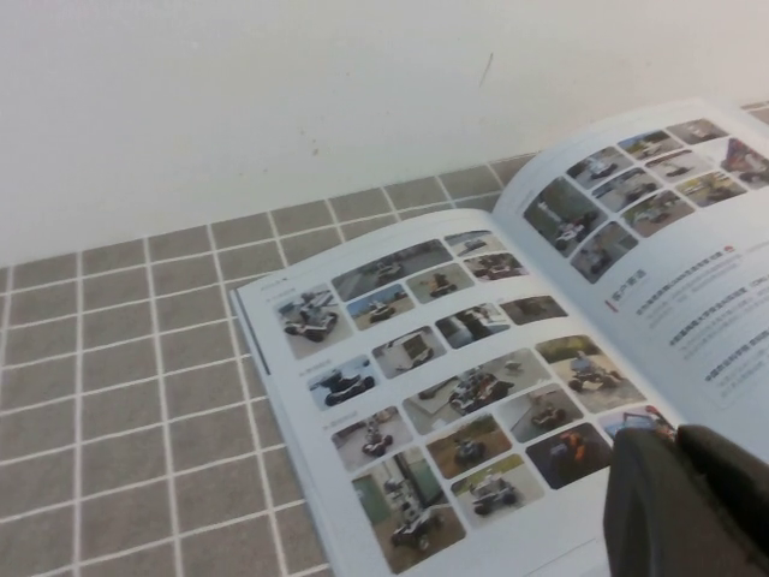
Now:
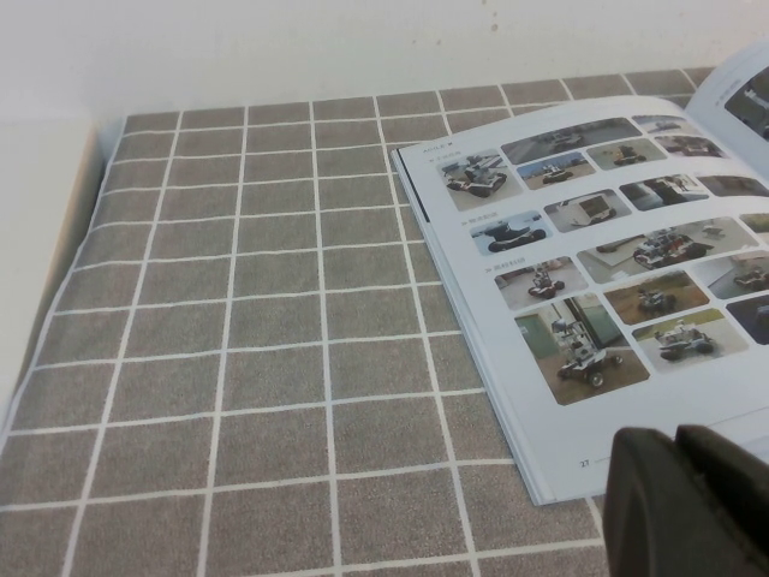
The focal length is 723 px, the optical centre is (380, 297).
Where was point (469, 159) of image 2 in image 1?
[303, 297]
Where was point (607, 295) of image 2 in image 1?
[428, 447]
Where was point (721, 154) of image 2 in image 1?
[521, 271]
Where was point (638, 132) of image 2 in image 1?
[449, 256]
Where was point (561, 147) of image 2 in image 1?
[384, 278]
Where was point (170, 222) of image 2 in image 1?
[10, 412]
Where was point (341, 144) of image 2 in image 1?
[179, 289]
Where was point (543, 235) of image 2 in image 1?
[372, 382]
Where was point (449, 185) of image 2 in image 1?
[287, 329]
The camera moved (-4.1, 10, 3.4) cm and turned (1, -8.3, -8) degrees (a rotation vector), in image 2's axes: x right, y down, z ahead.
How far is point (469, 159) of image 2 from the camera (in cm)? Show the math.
Match in image 1: (303, 297)
Lens distortion: small
Without the rotation = (303, 297) rotated by (-1, 8.3, 8) degrees = (408, 306)
Parallax in y = 306 − 159 = 147 px
Pixels from centre = 306 − 297 = 9 px
Depth = (focal length × move down − pixels from centre × move ahead) / parallax = (723 × 10 − 9 × 3.4) / 147 = (7230 − 30.6) / 147 = 7199.4 / 147 = 49.0 cm
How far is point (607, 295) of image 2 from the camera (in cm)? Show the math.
Match in image 1: (428, 447)
Lens distortion: small
Without the rotation = (428, 447) rotated by (-1, 8.3, 8) degrees = (512, 476)
Parallax in y = 476 − 295 = 181 px
Pixels from centre = 476 − 297 = 179 px
Depth = (focal length × move down − pixels from centre × move ahead) / parallax = (723 × 10 − 179 × 3.4) / 181 = (7230 − 608.6) / 181 = 6621.4 / 181 = 36.6 cm
